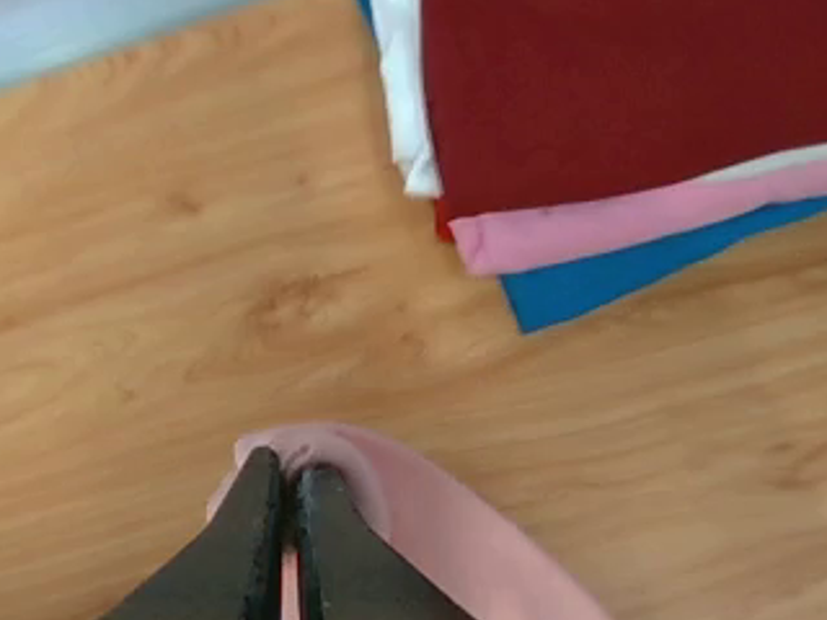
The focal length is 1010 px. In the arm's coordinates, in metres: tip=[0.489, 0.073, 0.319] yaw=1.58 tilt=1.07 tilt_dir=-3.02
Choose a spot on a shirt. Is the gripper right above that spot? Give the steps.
Shirt: pixel (466, 556)
Where the gripper would land: (434, 518)
Error right in the image ≈ 0.013 m
Error up in the image ≈ -0.016 m
Image right, in the arm's axes = (cos(yaw), sin(yaw)) = (cos(1.58), sin(1.58)) = (-0.009, 1.000)
Image up, in the arm's axes = (-sin(yaw), cos(yaw)) = (-1.000, -0.009)
Move = error right · image right + error up · image up = 0.013 · (-0.009, 1.000) + (-0.016) · (-1.000, -0.009) = (0.016, 0.013) m
New position = tip + move = (0.489, 0.073) + (0.016, 0.013) = (0.505, 0.086) m
Length of the move = √(0.016² + 0.013²) = 0.021 m
Lined up (within 0.02 m)? 0.021 ≥ 0.02, so no
